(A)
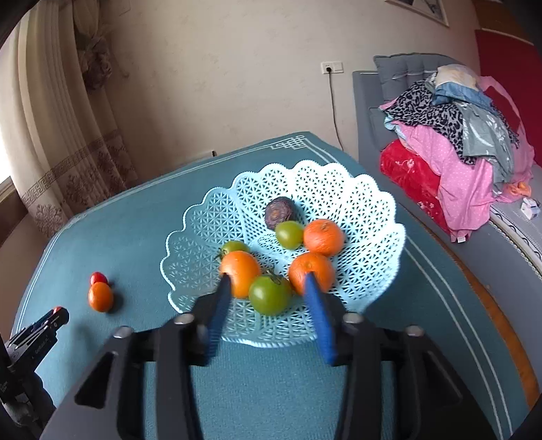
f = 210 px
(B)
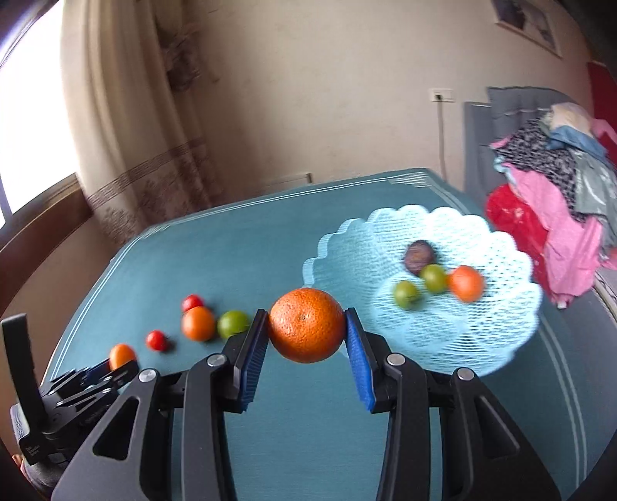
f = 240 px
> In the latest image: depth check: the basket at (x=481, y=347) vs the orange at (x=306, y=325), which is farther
basket
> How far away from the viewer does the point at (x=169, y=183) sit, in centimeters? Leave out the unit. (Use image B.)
86.6
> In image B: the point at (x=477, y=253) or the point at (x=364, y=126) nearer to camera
point at (x=477, y=253)
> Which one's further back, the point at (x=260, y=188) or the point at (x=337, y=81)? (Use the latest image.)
point at (x=260, y=188)
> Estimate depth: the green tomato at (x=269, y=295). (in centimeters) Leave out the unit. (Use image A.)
15.2
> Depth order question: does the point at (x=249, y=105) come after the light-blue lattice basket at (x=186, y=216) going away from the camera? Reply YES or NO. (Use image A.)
YES
